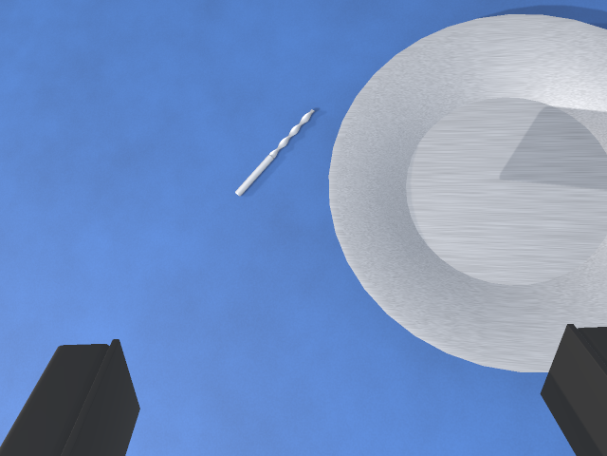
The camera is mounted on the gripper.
<question>How far ahead along the tool axis is the drill bit from the TCP in cm? Roughly is fine.</question>
<answer>about 14 cm</answer>
<question>find the forward offset of the plate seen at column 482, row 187 from the fingertips along the approach axis
Answer in cm. Roughly is fine.</question>
<answer>about 11 cm</answer>
<question>How far must the arm move sideways so the gripper is aligned with the drill bit in cm? Roughly is fine.</question>
<answer>left by 2 cm</answer>
